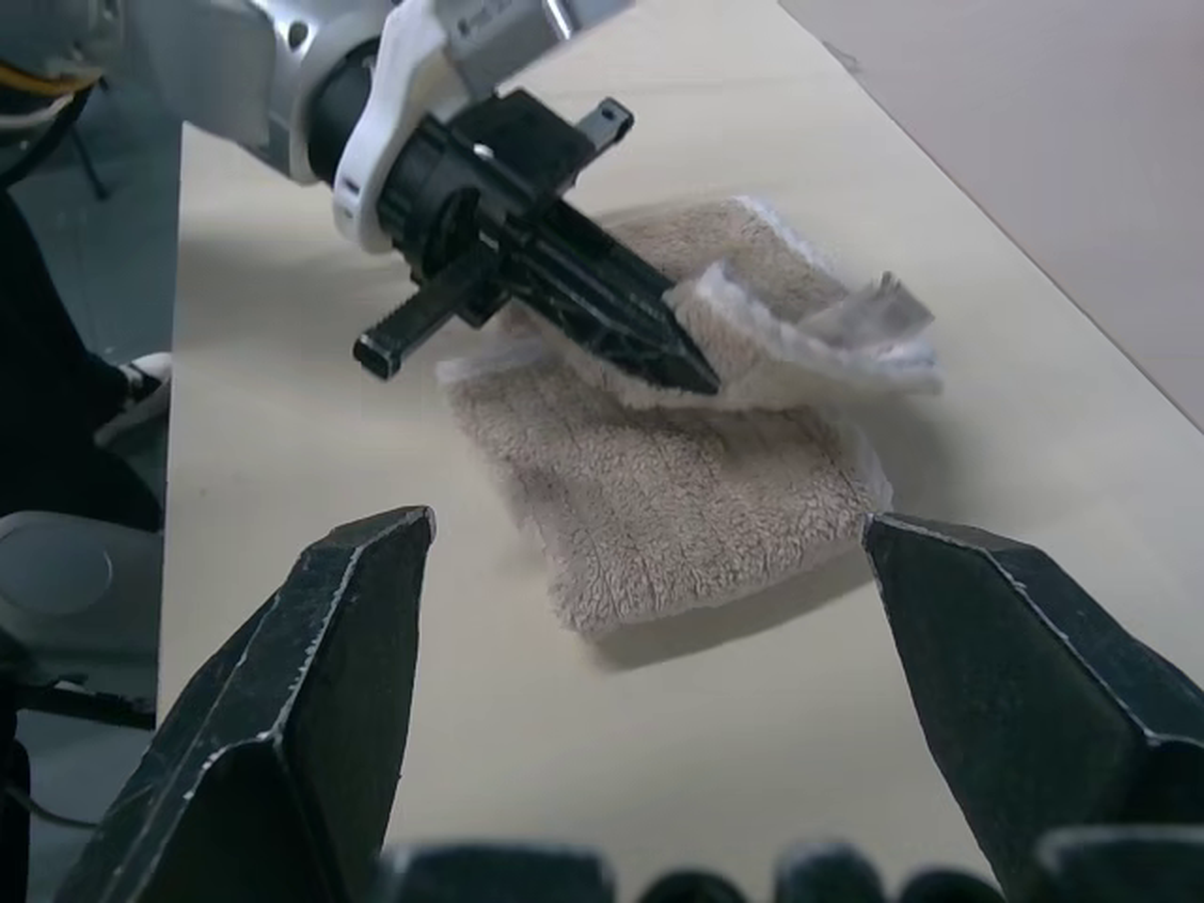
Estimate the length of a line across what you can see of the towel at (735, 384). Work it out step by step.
Physical span ~ 14.9 cm
Edges: (509, 501), (909, 295)
Span in the image = sqrt((909 - 509)**2 + (501 - 295)**2) = 450 px
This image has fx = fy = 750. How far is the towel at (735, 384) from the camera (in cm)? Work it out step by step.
Distance = focal length * physical span / span in the image = 750 * 14.9 / 450 = 24.8 cm
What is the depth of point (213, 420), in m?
0.288
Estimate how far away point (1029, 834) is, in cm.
6.9
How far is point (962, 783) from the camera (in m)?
0.080
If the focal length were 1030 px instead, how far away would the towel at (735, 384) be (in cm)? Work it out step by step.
Distance = focal length * physical span / span in the image = 1030 * 14.9 / 450 = 34.1 cm
